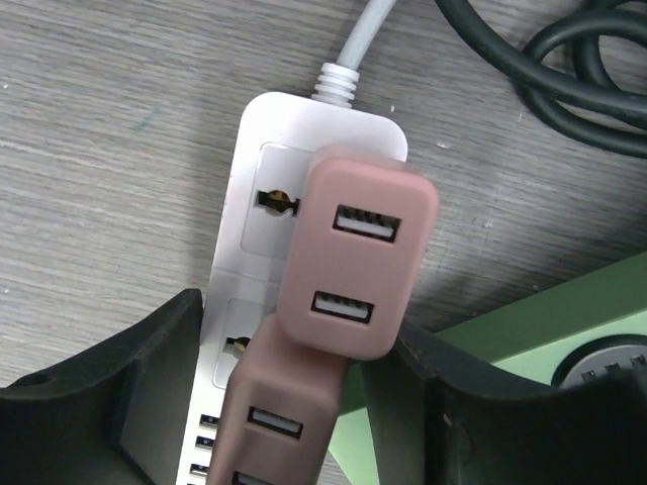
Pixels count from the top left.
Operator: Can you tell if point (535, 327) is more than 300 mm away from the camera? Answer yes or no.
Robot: no
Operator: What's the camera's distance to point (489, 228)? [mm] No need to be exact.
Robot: 164
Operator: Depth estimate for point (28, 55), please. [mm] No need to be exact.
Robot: 143
